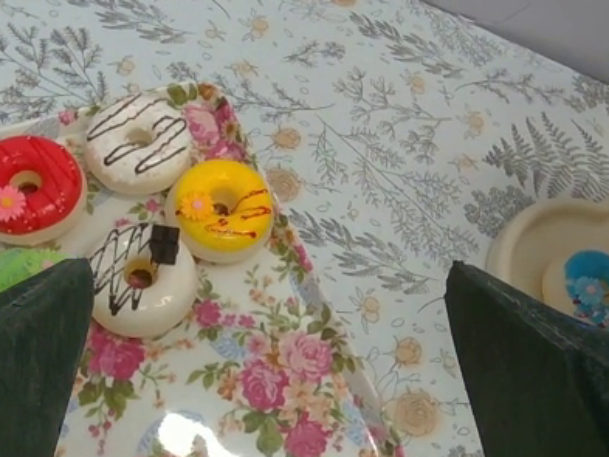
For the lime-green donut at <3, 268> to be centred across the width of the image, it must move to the right.
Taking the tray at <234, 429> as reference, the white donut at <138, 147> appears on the left side in the photo.
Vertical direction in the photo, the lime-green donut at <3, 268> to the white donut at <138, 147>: up.
